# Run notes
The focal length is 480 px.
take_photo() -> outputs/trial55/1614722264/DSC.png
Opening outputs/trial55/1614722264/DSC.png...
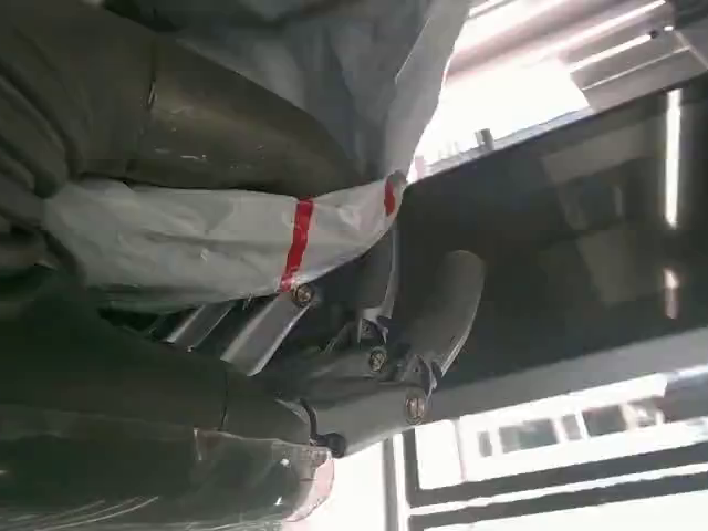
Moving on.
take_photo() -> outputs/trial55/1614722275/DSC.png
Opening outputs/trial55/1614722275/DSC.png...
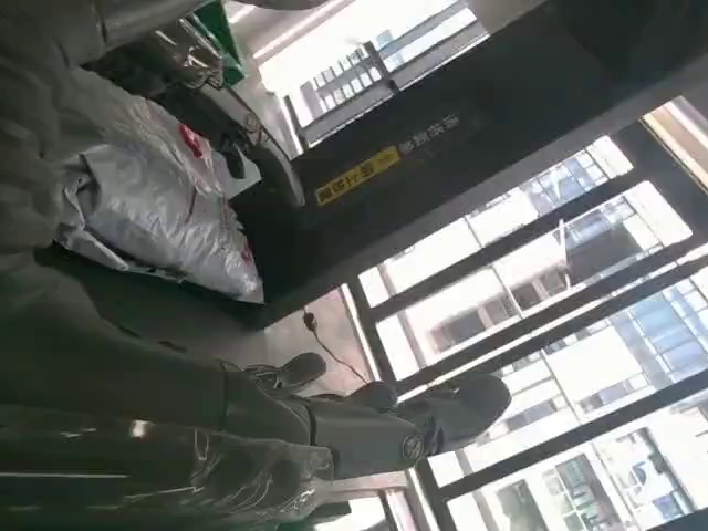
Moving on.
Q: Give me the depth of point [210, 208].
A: 36.9 cm
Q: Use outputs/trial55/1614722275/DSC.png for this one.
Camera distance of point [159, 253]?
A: 33.5 cm
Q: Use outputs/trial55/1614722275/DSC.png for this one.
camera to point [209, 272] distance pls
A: 37.8 cm
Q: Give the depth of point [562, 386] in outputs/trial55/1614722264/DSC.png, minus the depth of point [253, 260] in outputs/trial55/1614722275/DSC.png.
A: -28.0 cm
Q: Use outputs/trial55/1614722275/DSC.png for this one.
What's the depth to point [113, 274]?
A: 33.8 cm
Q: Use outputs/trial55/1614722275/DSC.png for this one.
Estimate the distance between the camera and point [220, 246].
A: 37.9 cm
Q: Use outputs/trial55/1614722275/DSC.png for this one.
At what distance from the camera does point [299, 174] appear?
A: 48.4 cm
